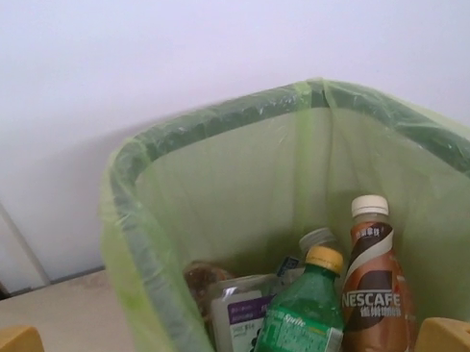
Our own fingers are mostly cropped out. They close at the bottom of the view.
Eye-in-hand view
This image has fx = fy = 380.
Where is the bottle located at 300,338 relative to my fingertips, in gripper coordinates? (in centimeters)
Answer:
right: 5.6, down: 14.2, forward: 13.7
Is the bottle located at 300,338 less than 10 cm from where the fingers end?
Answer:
No
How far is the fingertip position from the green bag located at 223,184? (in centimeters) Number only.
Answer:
26.9
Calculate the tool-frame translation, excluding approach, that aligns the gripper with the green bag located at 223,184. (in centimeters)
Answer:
left: 0.2, down: 7.0
